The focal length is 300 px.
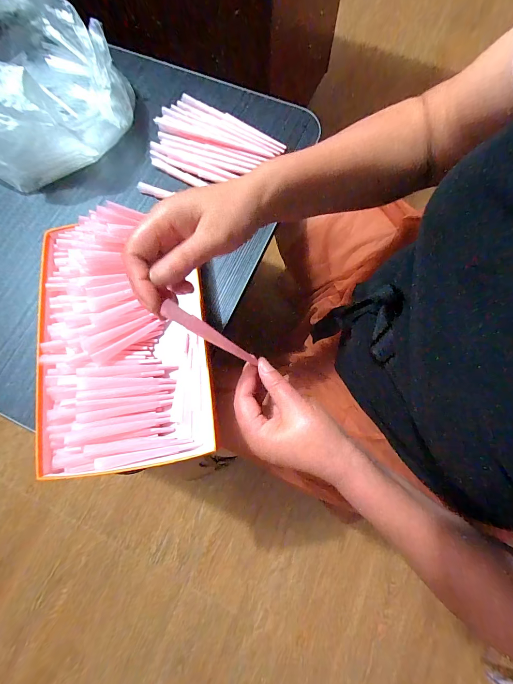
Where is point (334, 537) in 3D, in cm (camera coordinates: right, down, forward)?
(20.3, 51.0, 78.1)

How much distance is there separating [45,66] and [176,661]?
1.225m

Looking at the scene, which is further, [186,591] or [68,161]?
[186,591]

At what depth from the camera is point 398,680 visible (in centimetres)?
75.2

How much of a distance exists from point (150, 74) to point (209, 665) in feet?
4.134

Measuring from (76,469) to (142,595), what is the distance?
2.272 ft

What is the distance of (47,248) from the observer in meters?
0.378

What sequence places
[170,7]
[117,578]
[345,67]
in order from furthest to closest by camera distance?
[345,67], [117,578], [170,7]

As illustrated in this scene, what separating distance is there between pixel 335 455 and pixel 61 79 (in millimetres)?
622

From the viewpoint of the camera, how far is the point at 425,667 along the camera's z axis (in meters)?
0.756

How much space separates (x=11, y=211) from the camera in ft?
1.438

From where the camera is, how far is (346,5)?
1.305 meters

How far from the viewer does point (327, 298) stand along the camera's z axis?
52.2 cm

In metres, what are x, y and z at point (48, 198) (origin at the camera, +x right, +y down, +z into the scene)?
(-0.307, -0.213, 0.444)

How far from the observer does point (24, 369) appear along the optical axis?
1.228 feet

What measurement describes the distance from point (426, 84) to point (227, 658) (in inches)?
85.56

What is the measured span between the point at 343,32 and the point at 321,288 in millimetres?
1478

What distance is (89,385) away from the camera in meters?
0.326

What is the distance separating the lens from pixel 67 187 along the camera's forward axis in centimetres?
44.7

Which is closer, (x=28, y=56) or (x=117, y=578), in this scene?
(x=28, y=56)

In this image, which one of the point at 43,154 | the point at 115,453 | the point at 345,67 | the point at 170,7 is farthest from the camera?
the point at 345,67

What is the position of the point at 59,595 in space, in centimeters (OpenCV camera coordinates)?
(-50.9, 65.6, 77.5)

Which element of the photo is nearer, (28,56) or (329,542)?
(28,56)
